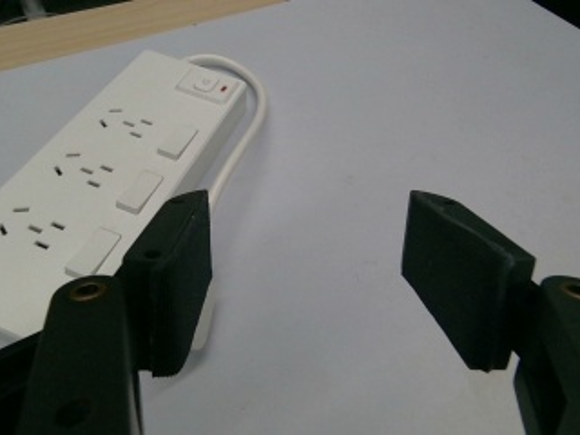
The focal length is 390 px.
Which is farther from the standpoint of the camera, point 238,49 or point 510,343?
point 238,49

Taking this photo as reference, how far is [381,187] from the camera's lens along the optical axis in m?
0.275

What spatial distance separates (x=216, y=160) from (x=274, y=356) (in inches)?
5.37

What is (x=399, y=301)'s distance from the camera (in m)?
0.228

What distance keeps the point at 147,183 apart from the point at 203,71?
10.9 cm

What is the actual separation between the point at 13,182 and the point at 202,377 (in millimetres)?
151

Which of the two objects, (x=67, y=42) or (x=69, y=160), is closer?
(x=69, y=160)

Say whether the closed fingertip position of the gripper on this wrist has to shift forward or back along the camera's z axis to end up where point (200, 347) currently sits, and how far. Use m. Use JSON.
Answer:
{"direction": "forward", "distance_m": 0.084}

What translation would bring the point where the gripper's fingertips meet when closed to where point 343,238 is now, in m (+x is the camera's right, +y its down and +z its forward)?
(0.026, 0.011, 0.135)

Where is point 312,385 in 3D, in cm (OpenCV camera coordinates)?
(1.1, 8.4, 19.6)

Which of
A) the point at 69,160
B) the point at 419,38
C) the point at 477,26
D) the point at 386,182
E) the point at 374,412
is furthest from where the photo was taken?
the point at 477,26

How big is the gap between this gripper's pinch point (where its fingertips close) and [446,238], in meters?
0.036

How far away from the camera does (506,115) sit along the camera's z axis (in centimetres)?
34.4

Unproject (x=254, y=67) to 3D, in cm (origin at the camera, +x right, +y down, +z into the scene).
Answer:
(-3.0, -12.7, 33.5)

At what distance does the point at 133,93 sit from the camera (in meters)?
0.268

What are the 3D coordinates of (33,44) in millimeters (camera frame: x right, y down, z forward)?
(-233, -157, 350)

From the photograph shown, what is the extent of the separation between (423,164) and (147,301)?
26.0 cm

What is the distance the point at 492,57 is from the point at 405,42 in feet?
0.294

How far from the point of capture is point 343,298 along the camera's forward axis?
0.224 metres

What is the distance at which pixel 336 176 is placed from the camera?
275 millimetres

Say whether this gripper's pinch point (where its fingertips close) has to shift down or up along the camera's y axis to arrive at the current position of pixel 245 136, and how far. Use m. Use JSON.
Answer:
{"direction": "up", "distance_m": 0.054}

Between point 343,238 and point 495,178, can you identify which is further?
point 495,178

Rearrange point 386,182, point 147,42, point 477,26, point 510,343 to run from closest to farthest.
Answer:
point 510,343 → point 386,182 → point 147,42 → point 477,26

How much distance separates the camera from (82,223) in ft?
0.675

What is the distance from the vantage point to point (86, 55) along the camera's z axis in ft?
1.054

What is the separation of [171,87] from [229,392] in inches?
8.00

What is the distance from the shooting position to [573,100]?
0.372m
